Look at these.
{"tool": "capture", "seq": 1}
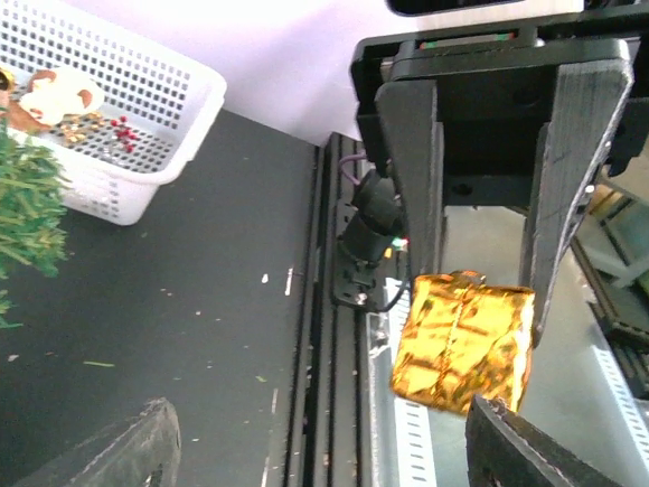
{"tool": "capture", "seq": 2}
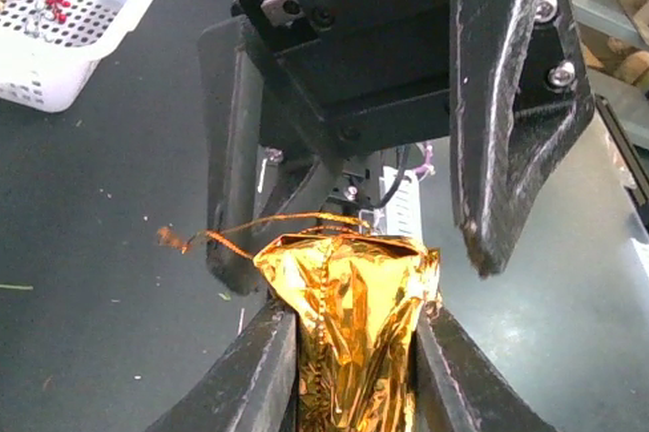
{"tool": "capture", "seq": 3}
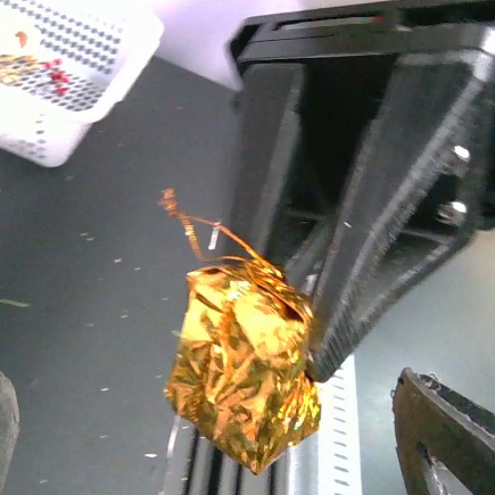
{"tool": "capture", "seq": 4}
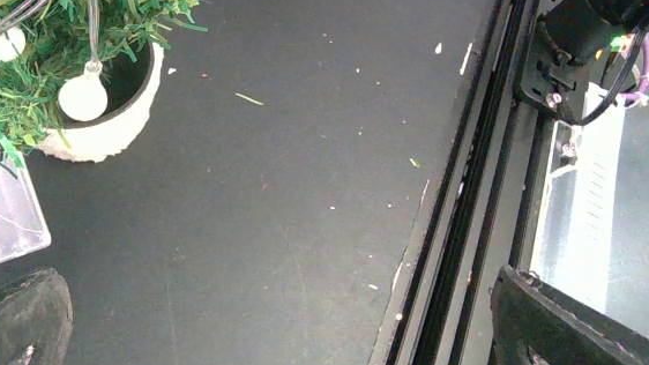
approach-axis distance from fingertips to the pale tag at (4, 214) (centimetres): 14
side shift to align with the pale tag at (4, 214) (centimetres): 16 to the left
